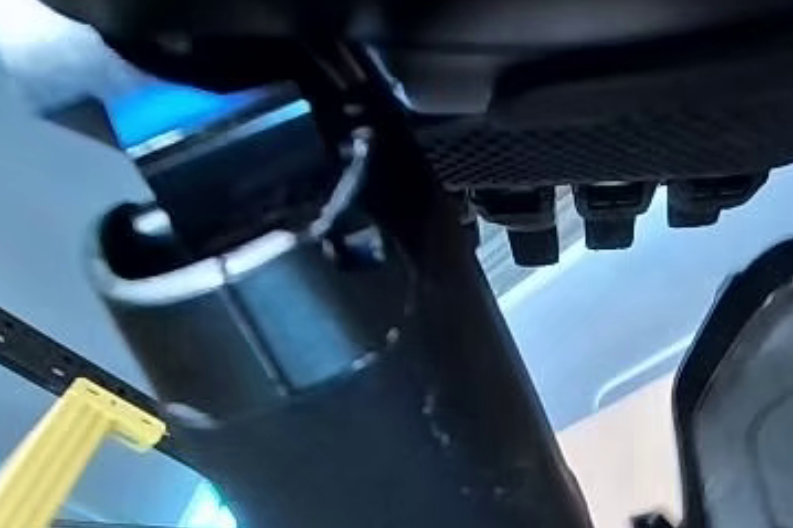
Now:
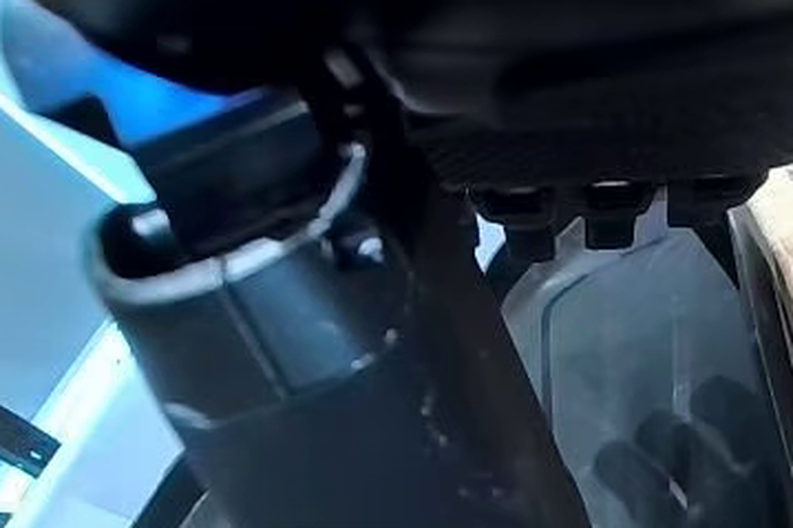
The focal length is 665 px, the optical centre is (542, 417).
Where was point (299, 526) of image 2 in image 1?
on the gripper
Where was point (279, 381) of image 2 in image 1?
on the gripper
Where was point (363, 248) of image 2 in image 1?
on the gripper
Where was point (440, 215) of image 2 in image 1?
on the gripper
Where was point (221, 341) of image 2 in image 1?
on the gripper
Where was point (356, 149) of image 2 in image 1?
on the gripper
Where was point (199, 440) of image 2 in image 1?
on the gripper
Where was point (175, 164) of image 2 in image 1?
on the gripper
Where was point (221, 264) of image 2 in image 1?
on the gripper
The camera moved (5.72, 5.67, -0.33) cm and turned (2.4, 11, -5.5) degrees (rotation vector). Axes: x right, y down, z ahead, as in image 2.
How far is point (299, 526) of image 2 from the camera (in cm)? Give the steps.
Same point in image 1: it moves with the camera, so can't triangulate
Estimated depth ≈ 5.7 cm
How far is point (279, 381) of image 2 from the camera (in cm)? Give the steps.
Same point in image 1: it moves with the camera, so can't triangulate
Estimated depth ≈ 5.0 cm
